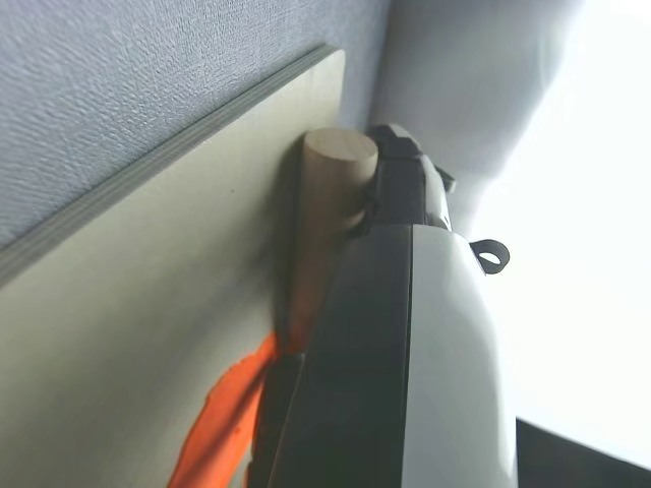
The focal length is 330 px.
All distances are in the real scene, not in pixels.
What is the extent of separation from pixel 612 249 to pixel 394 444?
29.4cm

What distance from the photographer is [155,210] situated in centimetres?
6.5

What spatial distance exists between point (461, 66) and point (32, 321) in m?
0.223

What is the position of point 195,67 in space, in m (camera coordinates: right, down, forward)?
(-0.033, -0.040, 0.069)

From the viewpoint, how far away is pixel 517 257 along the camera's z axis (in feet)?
0.952

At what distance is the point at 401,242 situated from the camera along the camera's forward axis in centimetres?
7.4

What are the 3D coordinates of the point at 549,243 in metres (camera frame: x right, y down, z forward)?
(0.164, -0.011, 0.270)

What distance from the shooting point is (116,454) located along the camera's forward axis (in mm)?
79

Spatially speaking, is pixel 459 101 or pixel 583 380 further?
pixel 583 380

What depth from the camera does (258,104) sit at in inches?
3.37

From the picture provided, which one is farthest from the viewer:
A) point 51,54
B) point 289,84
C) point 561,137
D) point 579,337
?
point 579,337

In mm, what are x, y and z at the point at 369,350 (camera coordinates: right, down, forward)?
(3, 17, 59)

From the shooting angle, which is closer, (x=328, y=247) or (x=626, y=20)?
(x=328, y=247)

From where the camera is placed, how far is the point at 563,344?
357 millimetres

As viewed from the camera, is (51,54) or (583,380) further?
(583,380)

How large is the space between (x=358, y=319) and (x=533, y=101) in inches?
7.86

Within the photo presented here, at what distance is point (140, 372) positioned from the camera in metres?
0.078

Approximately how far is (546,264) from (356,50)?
23.9 centimetres

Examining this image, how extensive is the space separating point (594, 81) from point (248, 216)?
0.682 ft

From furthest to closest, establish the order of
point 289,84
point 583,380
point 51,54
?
point 583,380, point 289,84, point 51,54

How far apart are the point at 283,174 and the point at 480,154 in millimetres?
166

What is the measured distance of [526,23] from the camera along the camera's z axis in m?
0.170

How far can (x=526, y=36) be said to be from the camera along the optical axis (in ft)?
0.570
